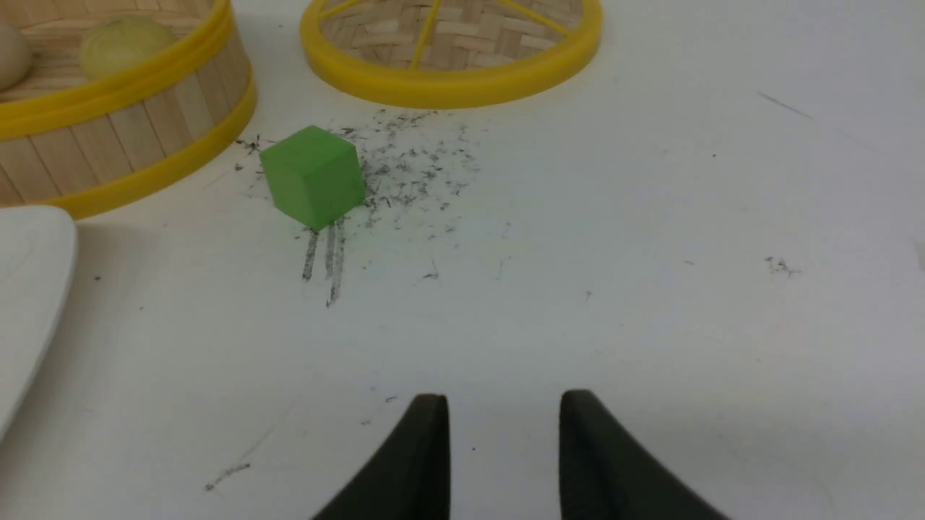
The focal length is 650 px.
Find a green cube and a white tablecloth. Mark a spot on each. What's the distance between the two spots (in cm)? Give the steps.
Green cube: at (313, 178), depth ≈ 31.3 cm
White tablecloth: at (687, 217), depth ≈ 32.9 cm
Difference in the image plane ≈ 18.5 cm
Depth difference = 32.9 - 31.3 = 1.6 cm
Distance = √(difference in the image plane² + depth difference²) = √(18.5² + 1.6²) = 18.6 cm
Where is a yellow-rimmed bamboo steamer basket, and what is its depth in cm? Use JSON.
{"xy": [123, 145], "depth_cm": 33.6}
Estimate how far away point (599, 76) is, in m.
0.44
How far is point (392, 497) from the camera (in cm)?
8.1
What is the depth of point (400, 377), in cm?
26.1
